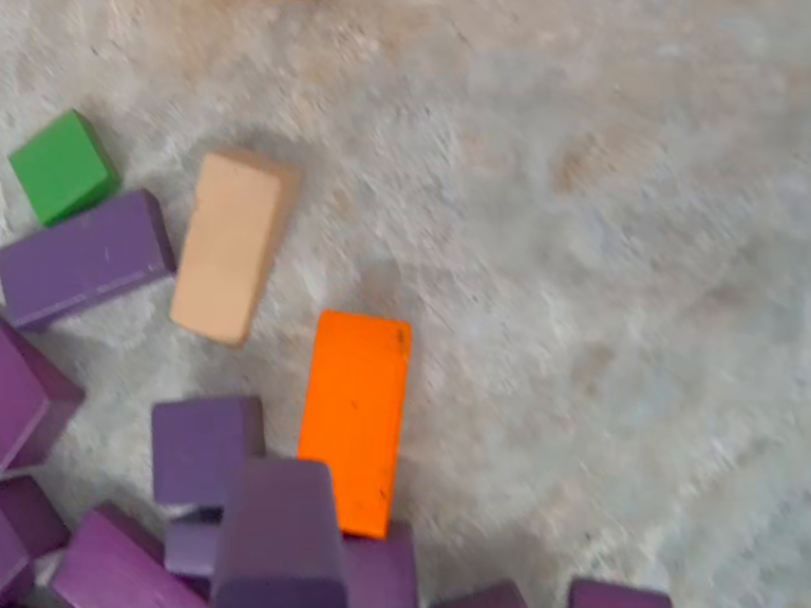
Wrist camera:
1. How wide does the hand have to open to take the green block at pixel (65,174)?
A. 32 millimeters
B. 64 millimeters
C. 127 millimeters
A.
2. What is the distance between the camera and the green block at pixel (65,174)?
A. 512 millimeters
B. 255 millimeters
B.
